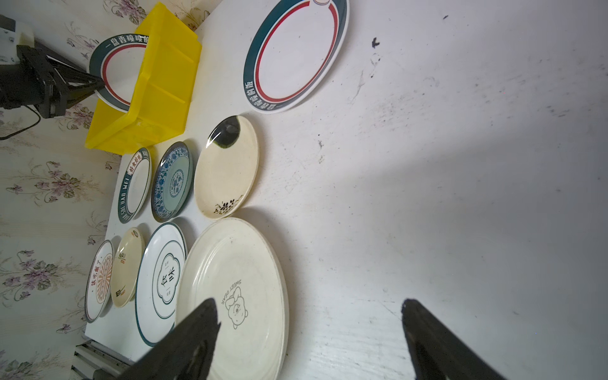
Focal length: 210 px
the depth move for the teal plate located at (173, 180) to reach the large cream plate located at (237, 279), relative to the camera, is closer
Direction to move the gripper sideways, toward the large cream plate located at (237, 279): left.
On the horizontal axis of the image, the gripper is positioned relative to the teal plate located at (173, 180) on the right.
